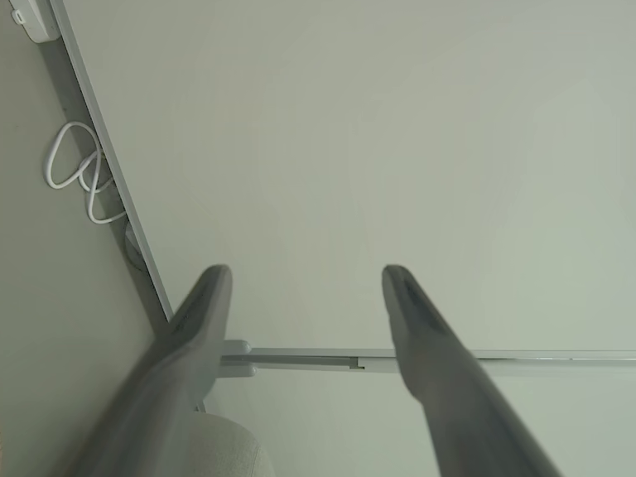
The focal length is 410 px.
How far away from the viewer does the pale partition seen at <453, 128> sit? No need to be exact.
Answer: 25 in or so.
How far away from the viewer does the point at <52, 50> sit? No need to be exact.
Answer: 27 in or so.
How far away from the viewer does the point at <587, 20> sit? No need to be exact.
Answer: 22 in or so.
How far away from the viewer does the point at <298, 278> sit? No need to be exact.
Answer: 33 in or so.
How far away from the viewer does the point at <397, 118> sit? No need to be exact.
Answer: 25 in or so.
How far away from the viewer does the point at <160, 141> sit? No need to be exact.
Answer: 28 in or so.
